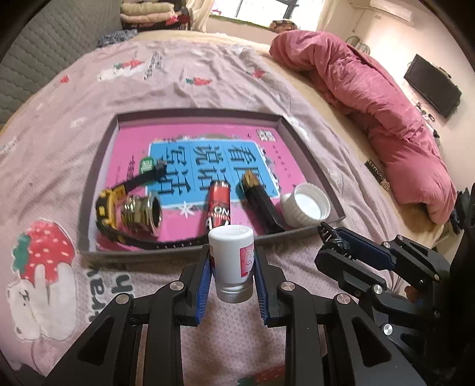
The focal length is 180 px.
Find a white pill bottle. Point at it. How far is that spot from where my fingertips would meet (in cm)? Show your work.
Where the fingertips would meet: pixel (234, 251), depth ≈ 13.1 cm
White pill bottle: pixel (231, 243), depth ≈ 9.6 cm
Ahead = object depth − fingertip depth = 9.6 − 13.1 = -3.5 cm
Right of the fingertips ≈ -0.1 cm
Down from the fingertips ≈ -1.4 cm
Distance = √(ahead² + right² + down²) = √((-3.5)² + (-0.1)² + (-1.4)²) = 3.8 cm
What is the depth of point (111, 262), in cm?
14.0
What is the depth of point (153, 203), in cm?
16.3
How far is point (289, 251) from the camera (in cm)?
20.9
